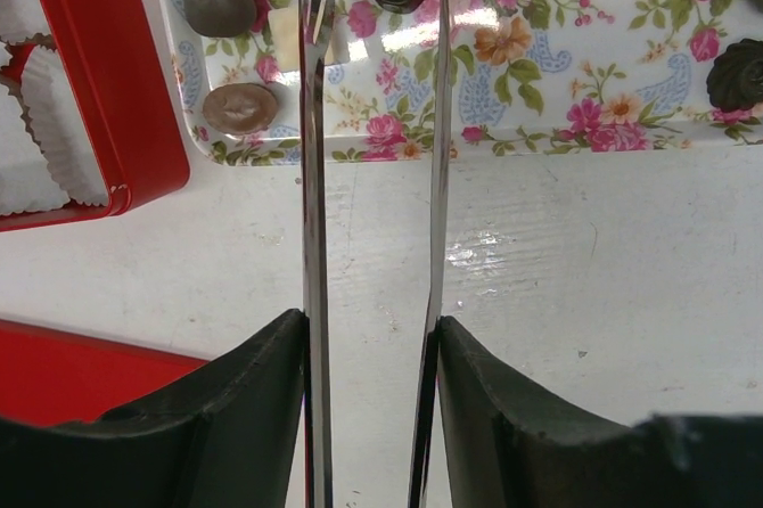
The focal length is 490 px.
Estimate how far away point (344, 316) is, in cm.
30.0
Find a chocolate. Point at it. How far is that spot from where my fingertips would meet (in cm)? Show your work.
Where the fingertips would meet: pixel (370, 324), depth ~ 14.9 cm
Chocolate: pixel (744, 80), depth ~ 20.3 cm
Forward = object depth - fingertip depth = 20.3 - 14.9 = 5.4 cm
Right of the fingertips ~ 15.4 cm
Down from the fingertips ~ -9.5 cm
Total distance = sqrt(forward**2 + right**2 + down**2) = sqrt(5.4**2 + 15.4**2 + (-9.5)**2) = 18.9 cm
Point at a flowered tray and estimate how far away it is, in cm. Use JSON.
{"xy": [583, 62], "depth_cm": 22.5}
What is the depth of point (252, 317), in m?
0.31
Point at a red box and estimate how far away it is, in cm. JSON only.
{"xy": [97, 16], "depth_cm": 21.5}
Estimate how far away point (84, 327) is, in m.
0.34
